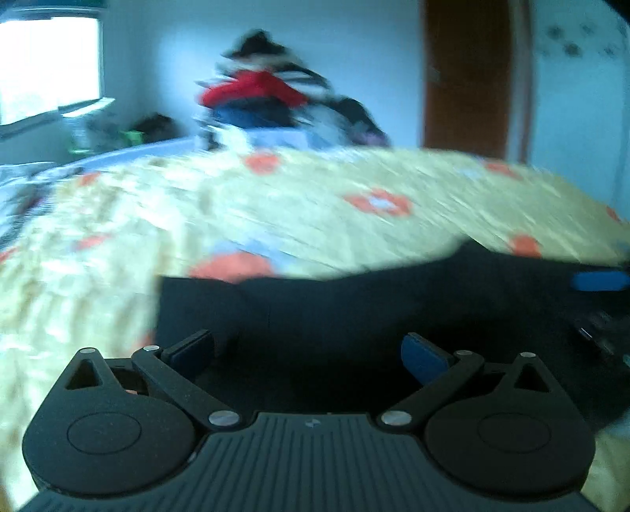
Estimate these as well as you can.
How far off is pixel x=421, y=298 from whoever took this picture?
a. 88.8 cm
b. 19.5 cm
c. 53.6 cm
d. 32.4 cm
Answer: b.
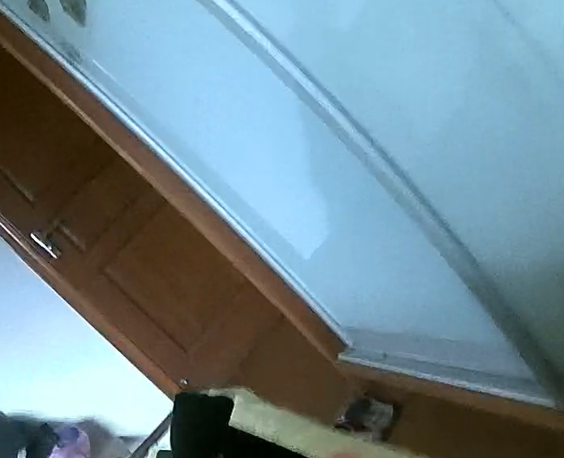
How far off is pixel x=318, y=211 from whoever took this picture?
a. 402.6 cm
b. 95.0 cm
c. 195.6 cm
d. 46.2 cm
Answer: b.
